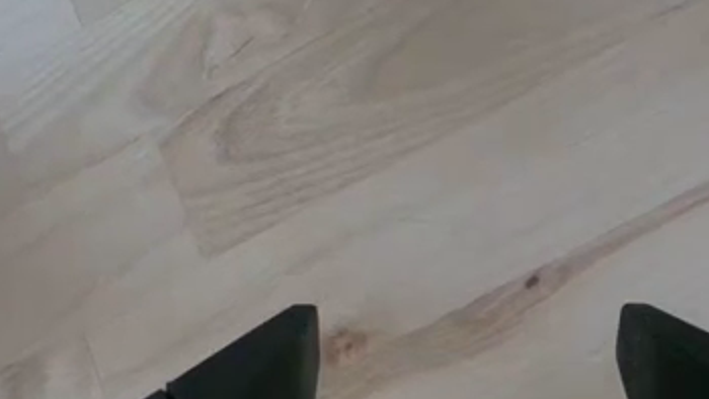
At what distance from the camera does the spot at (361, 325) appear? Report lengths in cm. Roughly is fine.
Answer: 19 centimetres
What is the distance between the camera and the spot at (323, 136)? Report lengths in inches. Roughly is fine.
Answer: 8 inches
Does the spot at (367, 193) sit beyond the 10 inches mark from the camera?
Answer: No
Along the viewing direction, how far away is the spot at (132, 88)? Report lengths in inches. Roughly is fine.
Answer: 9 inches
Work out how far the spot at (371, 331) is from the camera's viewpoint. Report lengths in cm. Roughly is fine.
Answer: 19 centimetres
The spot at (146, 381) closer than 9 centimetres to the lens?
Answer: No
